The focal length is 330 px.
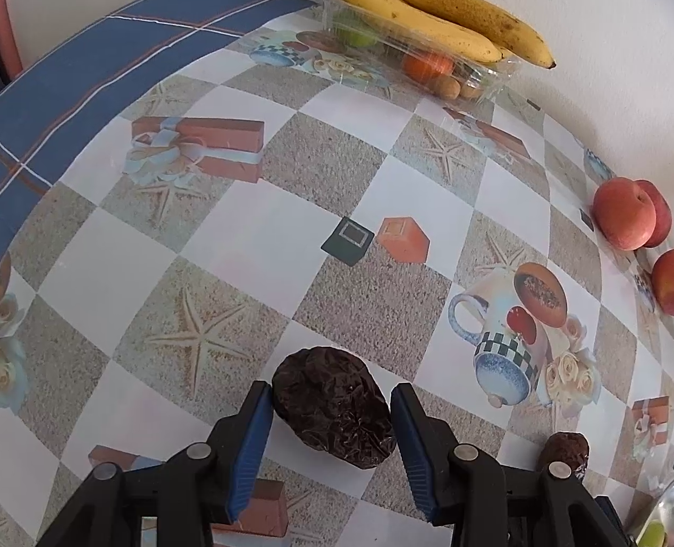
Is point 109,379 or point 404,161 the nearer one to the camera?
point 109,379

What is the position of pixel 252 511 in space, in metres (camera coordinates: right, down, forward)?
(-0.035, 0.098, 0.106)

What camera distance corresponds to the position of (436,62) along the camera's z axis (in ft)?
0.728

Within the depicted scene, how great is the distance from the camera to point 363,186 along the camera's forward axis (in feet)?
0.594

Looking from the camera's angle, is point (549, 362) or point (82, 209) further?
point (549, 362)

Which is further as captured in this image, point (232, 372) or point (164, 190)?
point (164, 190)

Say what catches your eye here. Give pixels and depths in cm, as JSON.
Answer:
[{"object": "dark wrinkled date", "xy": [334, 416], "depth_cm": 9.5}]

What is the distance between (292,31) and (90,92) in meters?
0.194

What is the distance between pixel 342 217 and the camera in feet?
0.557

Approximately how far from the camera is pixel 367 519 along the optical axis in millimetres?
113

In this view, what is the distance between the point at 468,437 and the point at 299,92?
0.239 meters

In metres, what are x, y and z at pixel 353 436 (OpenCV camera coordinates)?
(0.006, 0.054, 0.100)

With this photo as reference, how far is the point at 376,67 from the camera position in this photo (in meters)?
0.253

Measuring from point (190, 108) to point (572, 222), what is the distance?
0.302 m

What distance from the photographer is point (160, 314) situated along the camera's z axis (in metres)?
0.132

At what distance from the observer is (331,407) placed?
0.310ft

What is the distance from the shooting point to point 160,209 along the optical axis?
151 millimetres

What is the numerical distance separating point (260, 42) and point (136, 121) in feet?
0.468
